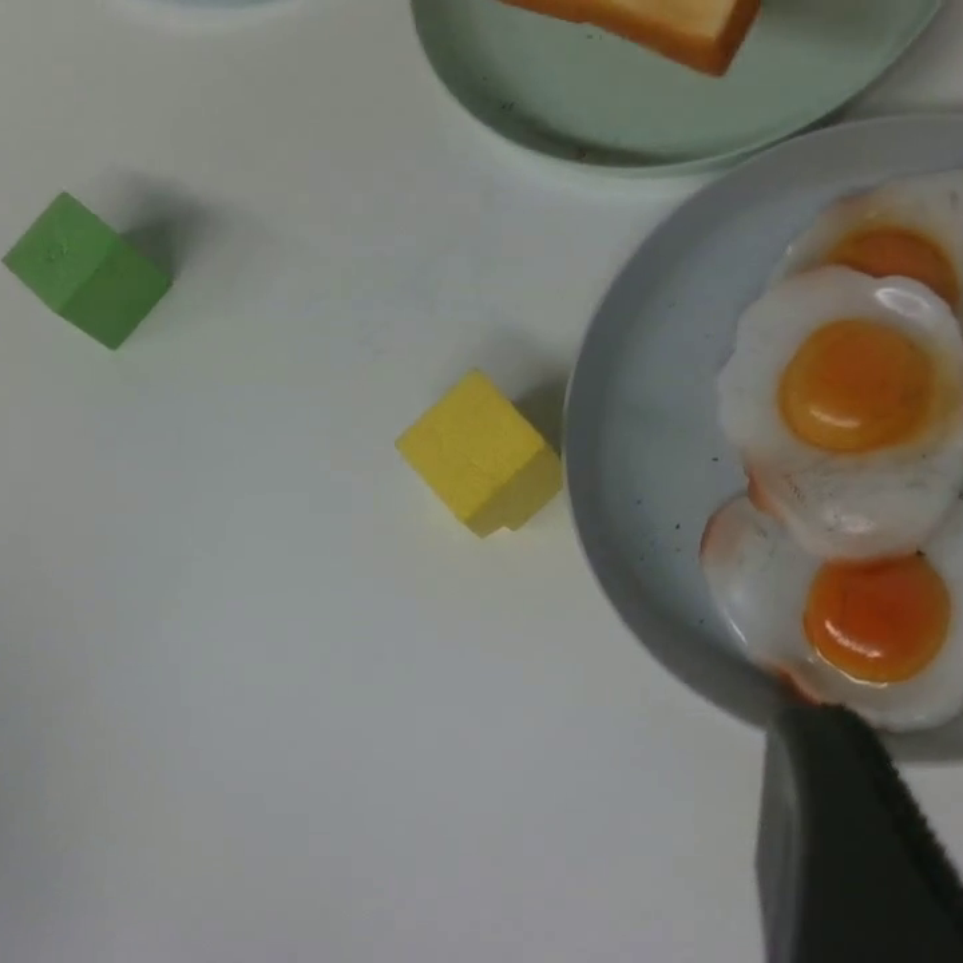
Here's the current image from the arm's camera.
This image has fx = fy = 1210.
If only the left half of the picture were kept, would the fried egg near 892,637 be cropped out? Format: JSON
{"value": "yes"}
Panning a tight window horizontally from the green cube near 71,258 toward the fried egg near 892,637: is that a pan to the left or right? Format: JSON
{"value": "right"}
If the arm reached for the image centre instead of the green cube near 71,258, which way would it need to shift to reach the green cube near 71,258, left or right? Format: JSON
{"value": "left"}
